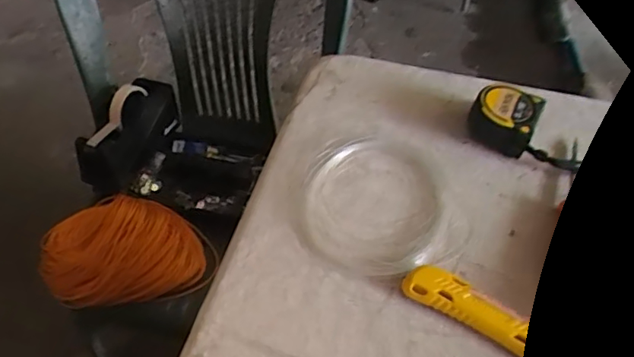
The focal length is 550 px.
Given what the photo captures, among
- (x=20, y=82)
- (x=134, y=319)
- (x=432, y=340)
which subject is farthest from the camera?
(x=20, y=82)

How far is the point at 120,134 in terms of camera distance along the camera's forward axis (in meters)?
0.97

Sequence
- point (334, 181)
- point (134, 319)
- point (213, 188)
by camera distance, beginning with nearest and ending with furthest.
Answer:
point (334, 181) → point (134, 319) → point (213, 188)

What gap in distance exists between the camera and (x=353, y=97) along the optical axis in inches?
24.33

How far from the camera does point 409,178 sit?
0.55m

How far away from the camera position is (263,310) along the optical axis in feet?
1.48

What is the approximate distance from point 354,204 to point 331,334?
13.1 centimetres

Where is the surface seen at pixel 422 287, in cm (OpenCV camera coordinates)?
(8.6, 9.0, 45.6)

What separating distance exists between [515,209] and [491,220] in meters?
0.03

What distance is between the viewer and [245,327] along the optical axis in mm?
443

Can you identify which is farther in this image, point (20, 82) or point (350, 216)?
point (20, 82)

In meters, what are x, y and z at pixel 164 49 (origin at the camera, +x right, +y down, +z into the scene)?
(-0.549, -0.464, 1.997)

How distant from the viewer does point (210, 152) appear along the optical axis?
3.527 feet

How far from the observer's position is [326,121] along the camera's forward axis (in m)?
0.59

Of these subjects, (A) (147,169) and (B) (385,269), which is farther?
(A) (147,169)

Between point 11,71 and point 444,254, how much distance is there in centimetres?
189.2

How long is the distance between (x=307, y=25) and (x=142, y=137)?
1244 millimetres

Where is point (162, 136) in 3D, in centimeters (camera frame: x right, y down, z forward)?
(-29.2, -8.0, 104.6)

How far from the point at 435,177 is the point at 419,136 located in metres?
0.05

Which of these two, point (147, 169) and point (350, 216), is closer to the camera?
point (350, 216)

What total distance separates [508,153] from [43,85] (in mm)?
1699

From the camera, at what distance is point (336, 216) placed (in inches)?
20.18

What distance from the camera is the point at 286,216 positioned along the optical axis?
20.15 inches
